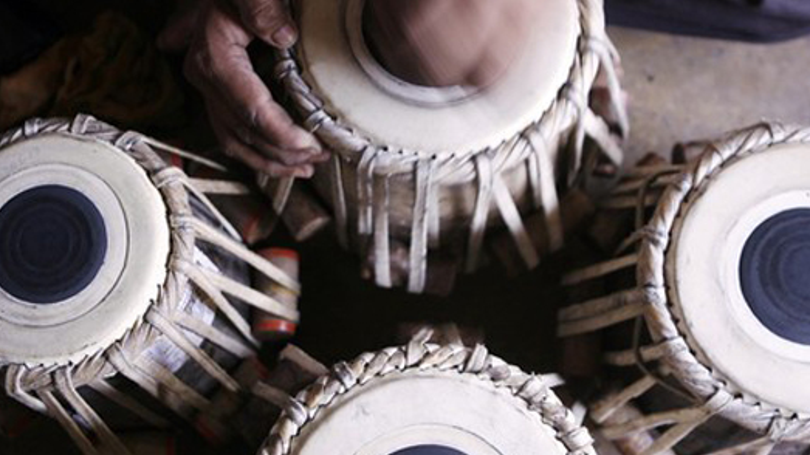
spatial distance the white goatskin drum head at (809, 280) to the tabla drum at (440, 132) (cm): 19.3
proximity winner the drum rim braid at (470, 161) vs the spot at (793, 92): drum rim braid at (470, 161)
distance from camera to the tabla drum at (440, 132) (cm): 77.9
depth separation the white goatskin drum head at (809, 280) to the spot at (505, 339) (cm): 18.4
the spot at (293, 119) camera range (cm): 80.5
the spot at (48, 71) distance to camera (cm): 99.1
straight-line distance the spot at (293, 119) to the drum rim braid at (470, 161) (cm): 9.1
